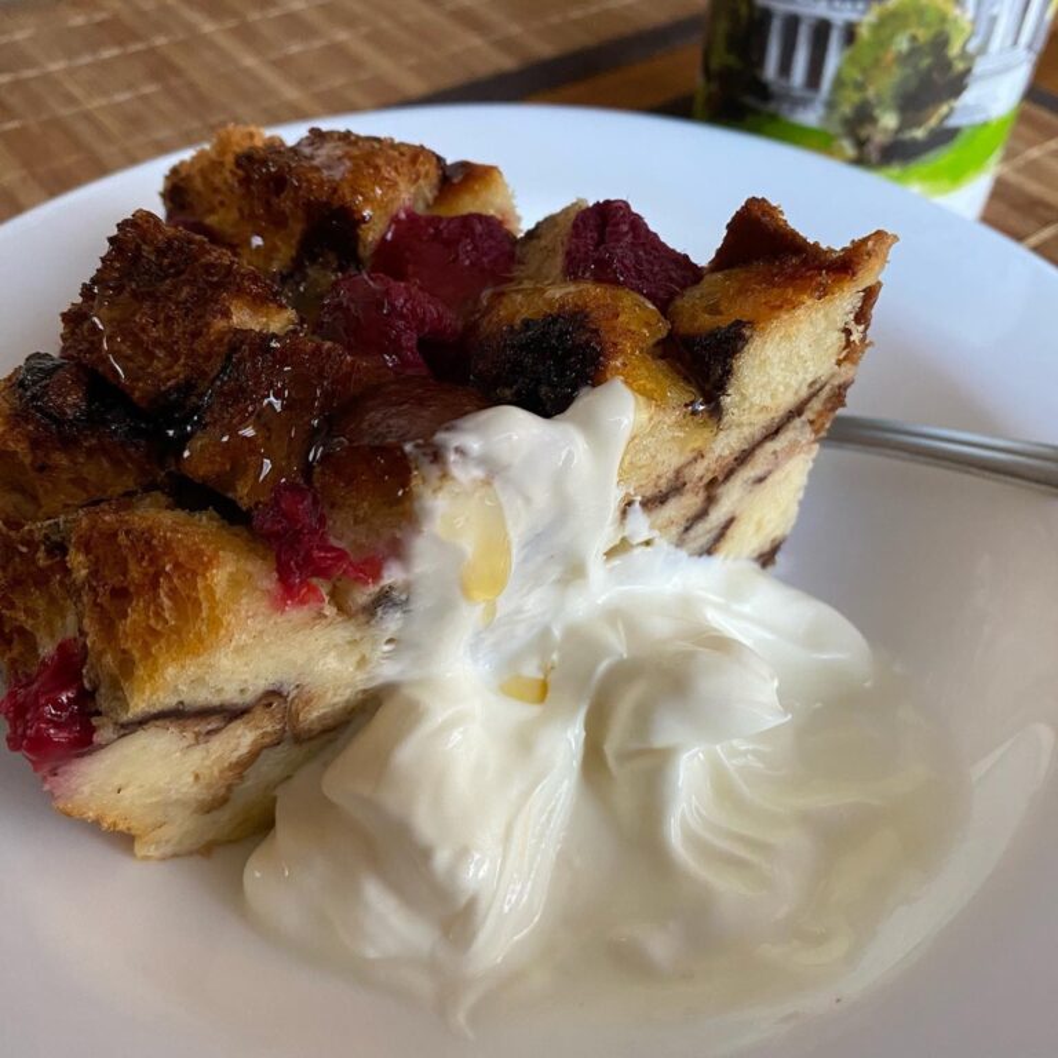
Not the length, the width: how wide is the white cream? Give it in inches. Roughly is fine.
roughly 3 inches

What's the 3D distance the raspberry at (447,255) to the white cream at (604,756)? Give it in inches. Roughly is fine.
roughly 3 inches

